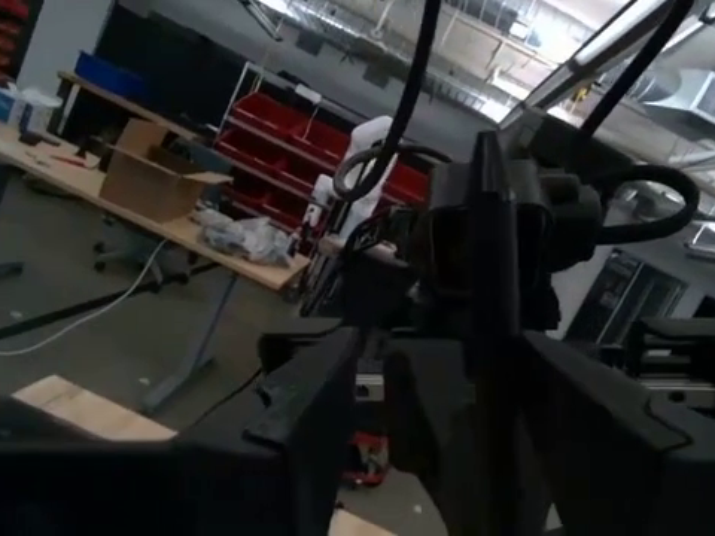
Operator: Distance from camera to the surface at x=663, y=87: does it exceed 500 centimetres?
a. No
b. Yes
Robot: a
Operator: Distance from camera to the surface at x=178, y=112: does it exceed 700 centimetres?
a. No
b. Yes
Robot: a
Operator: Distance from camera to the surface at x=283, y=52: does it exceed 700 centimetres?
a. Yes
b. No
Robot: b
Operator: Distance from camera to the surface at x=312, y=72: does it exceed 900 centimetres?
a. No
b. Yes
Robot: a
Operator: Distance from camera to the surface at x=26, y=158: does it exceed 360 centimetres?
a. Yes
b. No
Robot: b
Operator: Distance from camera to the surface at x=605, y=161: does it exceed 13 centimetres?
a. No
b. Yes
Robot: b
